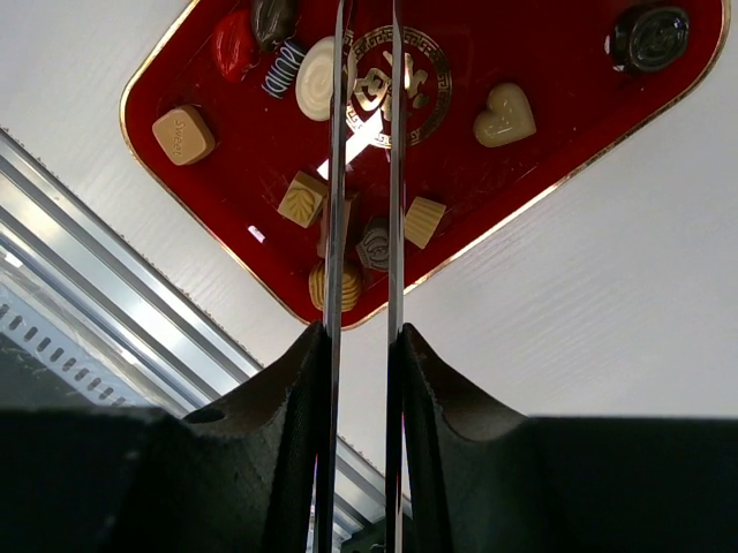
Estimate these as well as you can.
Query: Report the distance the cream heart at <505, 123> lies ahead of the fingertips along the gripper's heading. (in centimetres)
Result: Approx. 10.3 centimetres.
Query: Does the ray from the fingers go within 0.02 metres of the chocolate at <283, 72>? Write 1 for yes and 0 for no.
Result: 0
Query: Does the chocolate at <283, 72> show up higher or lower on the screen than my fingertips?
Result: Higher.
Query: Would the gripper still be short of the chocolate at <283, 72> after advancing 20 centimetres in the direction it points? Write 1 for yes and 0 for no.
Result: 0
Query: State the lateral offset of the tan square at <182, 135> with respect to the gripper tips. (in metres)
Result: Left: 0.093 metres.
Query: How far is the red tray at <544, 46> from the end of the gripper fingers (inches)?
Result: Approx. 6.0 inches.
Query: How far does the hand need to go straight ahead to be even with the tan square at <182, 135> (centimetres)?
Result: Approx. 11.7 centimetres.
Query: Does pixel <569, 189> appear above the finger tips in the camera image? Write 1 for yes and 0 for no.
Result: 1.
